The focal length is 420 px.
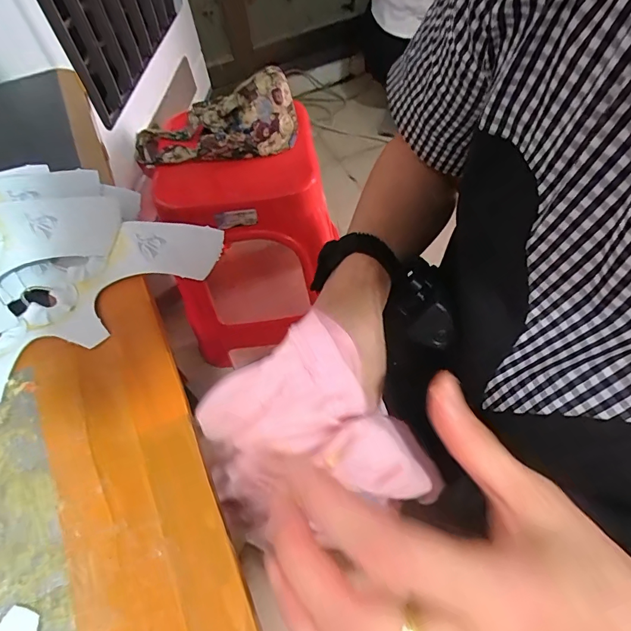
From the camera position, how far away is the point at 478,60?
0.242 metres

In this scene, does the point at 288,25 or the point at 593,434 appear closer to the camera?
the point at 593,434

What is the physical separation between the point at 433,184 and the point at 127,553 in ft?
1.102

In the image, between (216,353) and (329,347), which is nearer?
(329,347)

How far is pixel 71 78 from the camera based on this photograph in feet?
1.438

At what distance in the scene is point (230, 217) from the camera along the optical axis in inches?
27.58

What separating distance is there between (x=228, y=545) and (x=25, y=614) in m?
0.090

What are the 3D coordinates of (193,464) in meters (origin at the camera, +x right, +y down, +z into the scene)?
(-0.064, 0.079, 0.223)

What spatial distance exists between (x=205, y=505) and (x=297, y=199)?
58.4 cm

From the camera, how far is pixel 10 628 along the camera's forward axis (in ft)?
0.601

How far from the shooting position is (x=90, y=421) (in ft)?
0.753

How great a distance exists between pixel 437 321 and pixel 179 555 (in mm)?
194

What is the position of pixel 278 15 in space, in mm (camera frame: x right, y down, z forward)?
(-98, -800, 1126)

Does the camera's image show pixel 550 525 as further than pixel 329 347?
No

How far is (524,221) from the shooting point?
0.223 metres

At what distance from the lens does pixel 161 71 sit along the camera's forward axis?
29.65 inches

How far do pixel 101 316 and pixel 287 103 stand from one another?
1.799 ft

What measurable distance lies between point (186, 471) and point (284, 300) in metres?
1.028

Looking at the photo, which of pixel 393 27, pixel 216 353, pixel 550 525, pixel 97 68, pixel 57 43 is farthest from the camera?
pixel 393 27

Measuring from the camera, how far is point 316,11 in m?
1.199

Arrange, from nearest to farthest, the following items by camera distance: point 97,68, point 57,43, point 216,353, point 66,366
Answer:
point 66,366
point 57,43
point 97,68
point 216,353

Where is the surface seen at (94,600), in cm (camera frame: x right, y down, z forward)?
(-9.8, 12.7, 18.8)

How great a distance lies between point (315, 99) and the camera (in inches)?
52.48
